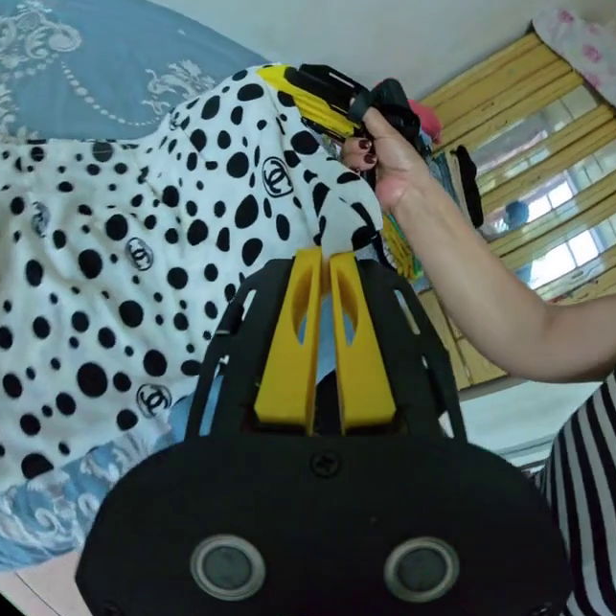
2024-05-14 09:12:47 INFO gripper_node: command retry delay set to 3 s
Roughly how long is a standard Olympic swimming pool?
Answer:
50 metres
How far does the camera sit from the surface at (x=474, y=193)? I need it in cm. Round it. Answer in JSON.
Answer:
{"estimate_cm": 100}
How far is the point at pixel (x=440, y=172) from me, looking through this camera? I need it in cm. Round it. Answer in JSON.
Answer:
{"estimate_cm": 105}
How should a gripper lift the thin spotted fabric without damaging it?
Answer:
Pinch an edge gently and lift slowly
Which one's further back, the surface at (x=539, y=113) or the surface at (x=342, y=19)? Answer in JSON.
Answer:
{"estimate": "surface at (x=539, y=113)"}
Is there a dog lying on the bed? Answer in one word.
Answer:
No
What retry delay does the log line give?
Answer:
The log line gives a retry delay of 3 s.
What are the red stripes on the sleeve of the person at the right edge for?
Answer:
The striped clothing at the right edge is black and white, with no red stripes.
